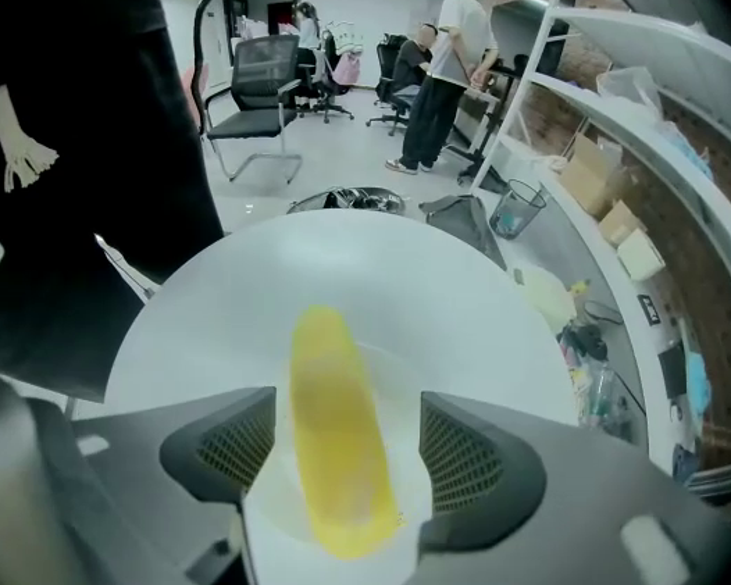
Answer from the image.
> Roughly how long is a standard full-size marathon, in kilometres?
About 42 kilometres
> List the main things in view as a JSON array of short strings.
["yellow elongated object", "round white surface", "gripper jaws", "chairs", "people", "white shelves", "cardboard box", "wastebasket", "black bag"]
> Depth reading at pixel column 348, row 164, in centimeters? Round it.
153 centimetres.
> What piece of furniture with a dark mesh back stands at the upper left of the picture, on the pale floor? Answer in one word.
Chair
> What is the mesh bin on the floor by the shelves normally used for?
Holding rubbish
